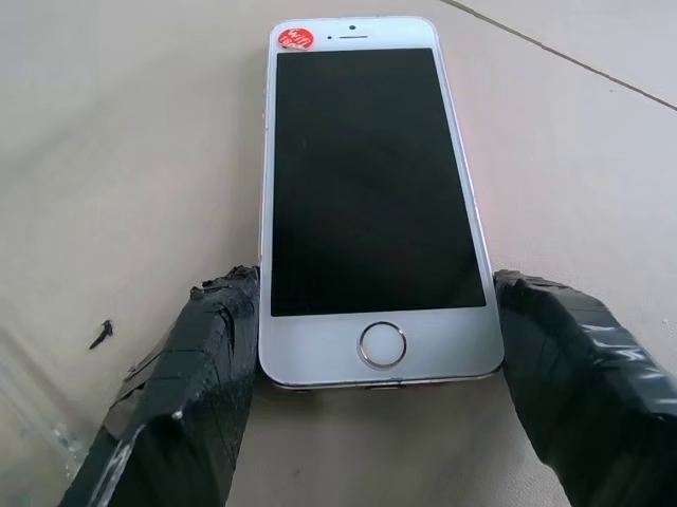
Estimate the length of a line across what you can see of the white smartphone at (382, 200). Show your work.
Physical span ~ 5.4 cm
Endpoints: (261, 206), (472, 196)
Span in the image = sqrt((472 - 261)**2 + (206 - 196)**2) = 211 px
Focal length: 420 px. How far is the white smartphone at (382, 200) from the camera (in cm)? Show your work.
Depth = focal length * physical span / span in the image = 420 * 5.4 / 211 = 10.7 cm
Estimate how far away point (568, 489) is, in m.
0.07
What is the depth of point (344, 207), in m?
0.10
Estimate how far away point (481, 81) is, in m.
0.13
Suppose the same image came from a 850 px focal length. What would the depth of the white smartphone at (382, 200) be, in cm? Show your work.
Depth = focal length * physical span / span in the image = 850 * 5.4 / 211 = 21.8 cm
